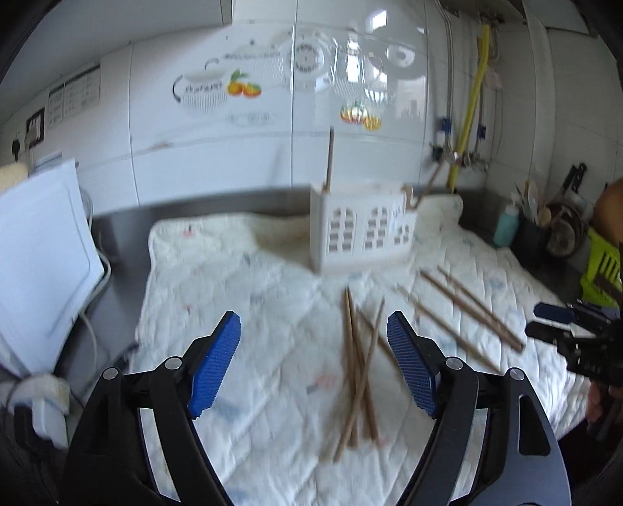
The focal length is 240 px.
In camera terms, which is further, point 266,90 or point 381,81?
point 381,81

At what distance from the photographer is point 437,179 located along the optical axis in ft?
1.901

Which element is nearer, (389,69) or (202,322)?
(202,322)

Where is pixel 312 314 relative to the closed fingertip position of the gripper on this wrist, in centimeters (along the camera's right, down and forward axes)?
(-0.2, 5.1, 19.1)

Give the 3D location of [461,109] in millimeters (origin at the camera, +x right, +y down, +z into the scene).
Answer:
(416, -400, 490)

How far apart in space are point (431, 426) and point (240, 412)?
19.3 cm

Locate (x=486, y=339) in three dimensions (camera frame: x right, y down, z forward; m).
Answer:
(0.249, 0.126, 0.263)

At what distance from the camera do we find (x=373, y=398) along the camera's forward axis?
8.28 inches

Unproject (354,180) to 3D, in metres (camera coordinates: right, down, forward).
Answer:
(0.091, -0.160, 0.518)

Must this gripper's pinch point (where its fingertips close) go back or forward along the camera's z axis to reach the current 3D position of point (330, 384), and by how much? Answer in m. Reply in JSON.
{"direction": "forward", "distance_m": 0.095}

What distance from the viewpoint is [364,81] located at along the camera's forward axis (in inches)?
16.04

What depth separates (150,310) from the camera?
29.8cm

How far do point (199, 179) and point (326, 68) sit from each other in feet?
1.107

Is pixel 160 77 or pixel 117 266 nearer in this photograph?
pixel 160 77

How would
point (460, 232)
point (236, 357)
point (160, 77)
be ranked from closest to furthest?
point (236, 357) < point (160, 77) < point (460, 232)

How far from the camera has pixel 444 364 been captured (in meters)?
0.067

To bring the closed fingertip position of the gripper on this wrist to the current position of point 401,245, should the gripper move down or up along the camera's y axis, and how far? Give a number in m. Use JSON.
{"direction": "up", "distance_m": 0.047}

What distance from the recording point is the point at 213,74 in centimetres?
32.4

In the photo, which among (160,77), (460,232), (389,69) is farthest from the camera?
(460,232)

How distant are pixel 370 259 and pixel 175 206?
0.381 metres

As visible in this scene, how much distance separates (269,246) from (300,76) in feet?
1.149

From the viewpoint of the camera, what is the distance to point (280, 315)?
1.038 feet

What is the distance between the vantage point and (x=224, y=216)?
0.435 metres

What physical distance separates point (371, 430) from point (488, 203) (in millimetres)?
765

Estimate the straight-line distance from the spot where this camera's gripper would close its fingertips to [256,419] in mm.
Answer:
148

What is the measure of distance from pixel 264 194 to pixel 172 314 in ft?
0.910

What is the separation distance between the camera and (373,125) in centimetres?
46.3
